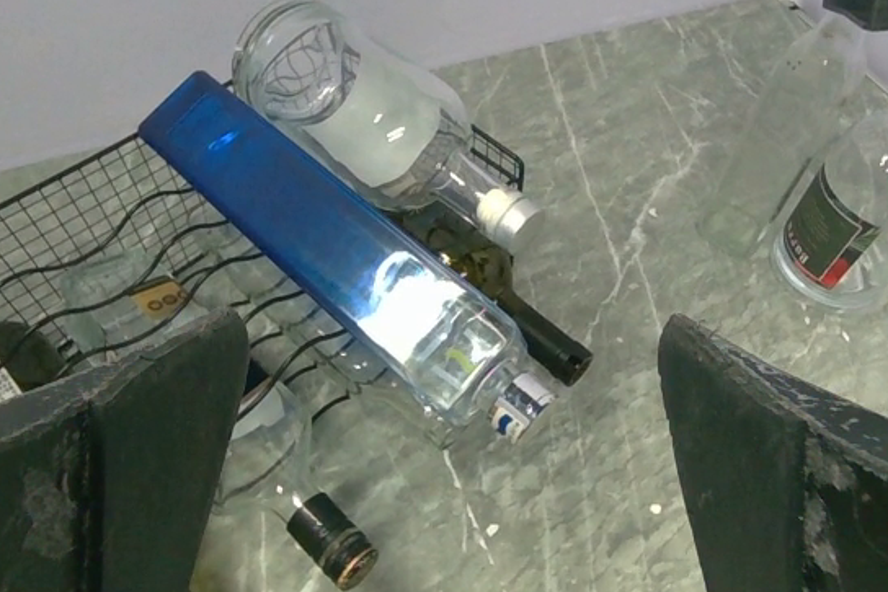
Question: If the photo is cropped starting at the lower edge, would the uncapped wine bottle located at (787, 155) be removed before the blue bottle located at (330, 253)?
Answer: no

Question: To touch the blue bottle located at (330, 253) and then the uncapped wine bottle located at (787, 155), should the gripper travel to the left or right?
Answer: right

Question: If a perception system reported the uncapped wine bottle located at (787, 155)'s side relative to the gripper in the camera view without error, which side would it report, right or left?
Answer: right

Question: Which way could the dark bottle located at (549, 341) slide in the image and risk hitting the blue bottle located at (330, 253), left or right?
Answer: left

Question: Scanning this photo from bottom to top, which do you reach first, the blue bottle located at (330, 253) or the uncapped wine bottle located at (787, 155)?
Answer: the blue bottle

